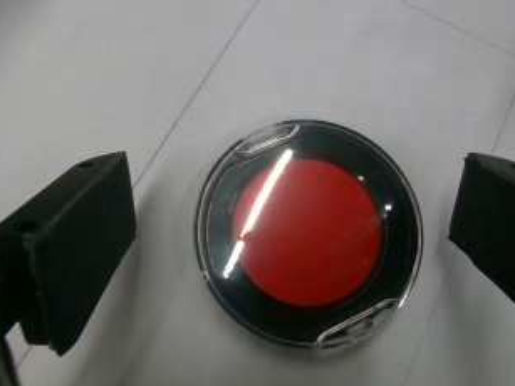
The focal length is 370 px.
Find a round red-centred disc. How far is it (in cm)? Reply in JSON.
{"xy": [311, 239], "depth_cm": 9.8}
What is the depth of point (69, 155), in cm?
10.8
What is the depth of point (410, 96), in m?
0.12
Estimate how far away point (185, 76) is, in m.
0.12
